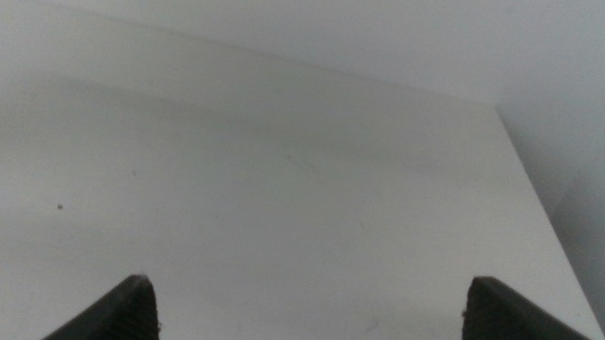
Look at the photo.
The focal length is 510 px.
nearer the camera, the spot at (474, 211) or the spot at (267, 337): spot at (267, 337)
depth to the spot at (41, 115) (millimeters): 413
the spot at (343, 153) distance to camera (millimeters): 474
